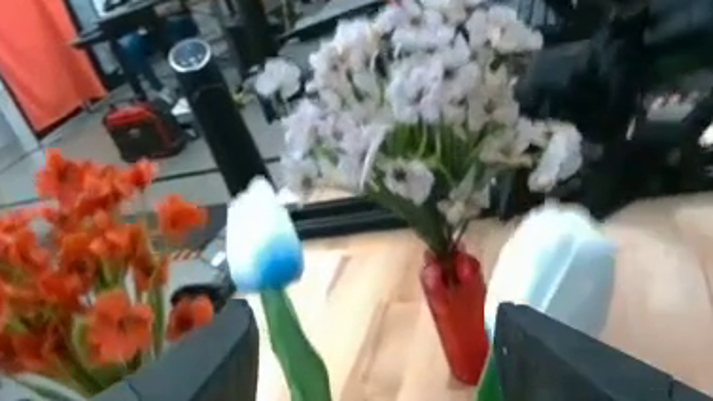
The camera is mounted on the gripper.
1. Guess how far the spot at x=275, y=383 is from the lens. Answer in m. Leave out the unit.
0.63
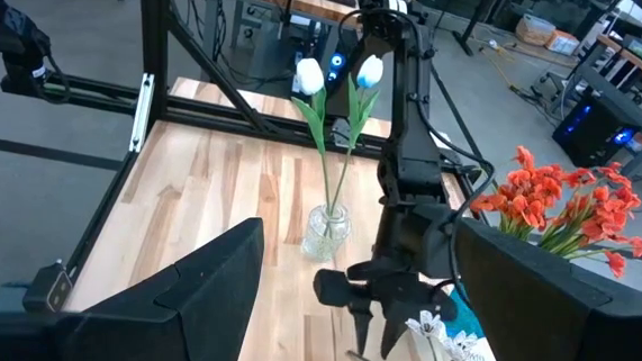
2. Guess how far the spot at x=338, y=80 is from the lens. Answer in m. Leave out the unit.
0.71
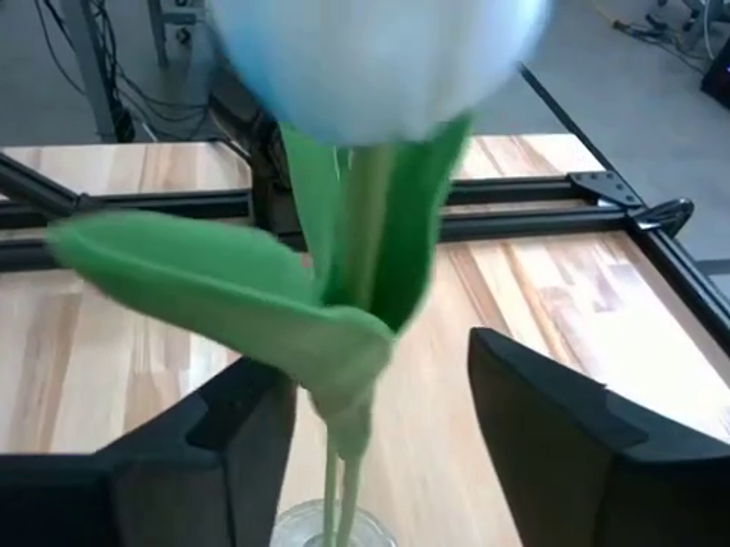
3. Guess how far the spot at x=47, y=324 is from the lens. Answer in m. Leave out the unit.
0.38
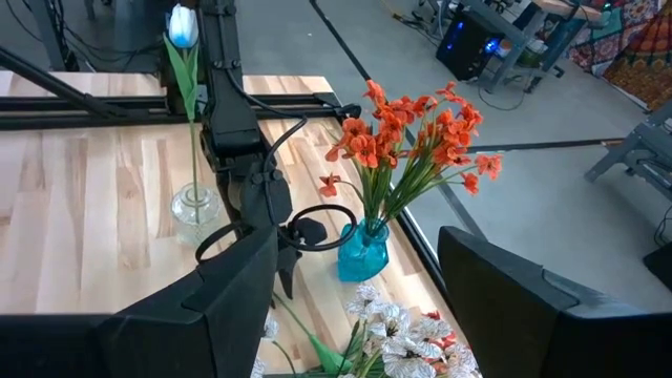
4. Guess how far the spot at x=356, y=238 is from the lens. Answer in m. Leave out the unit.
0.52
